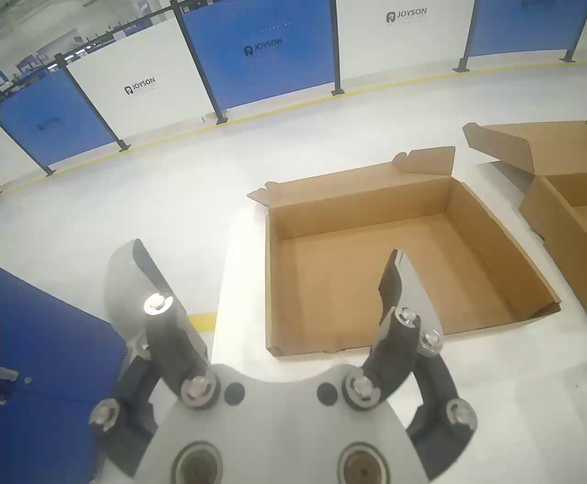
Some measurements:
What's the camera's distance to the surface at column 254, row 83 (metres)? about 2.61m
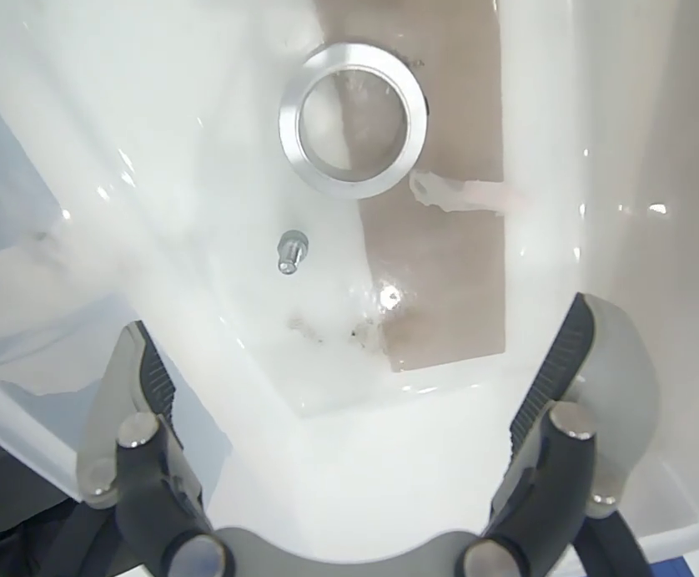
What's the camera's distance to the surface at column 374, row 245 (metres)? about 0.18m
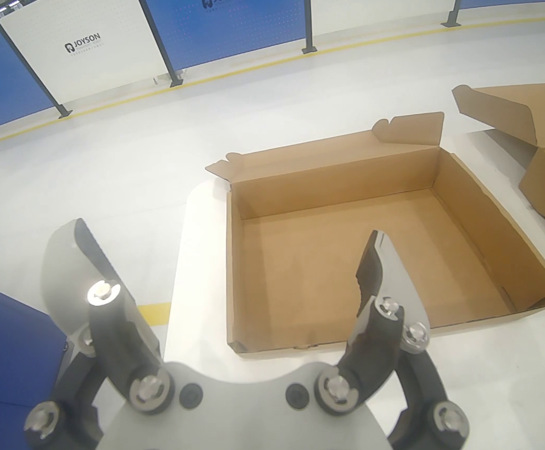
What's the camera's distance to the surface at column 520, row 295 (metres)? about 0.27m
